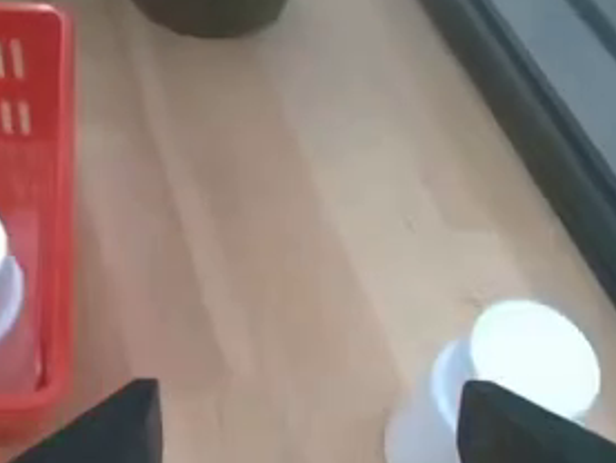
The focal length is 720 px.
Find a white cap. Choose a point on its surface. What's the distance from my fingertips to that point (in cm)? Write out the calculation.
Where the fingertips would meet: at (311, 435), depth ≈ 10.9 cm
White cap: at (532, 350), depth ≈ 18.9 cm
Ahead = object depth - fingertip depth = 18.9 - 10.9 = 8.0 cm
Right of the fingertips ≈ 6.6 cm
Down from the fingertips ≈ -0.9 cm
Distance = √(ahead² + right² + down²) = √(8.0² + 6.6² + (-0.9)²) = 10.4 cm
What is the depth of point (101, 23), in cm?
33.7
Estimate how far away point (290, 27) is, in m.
0.352
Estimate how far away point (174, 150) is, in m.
0.302
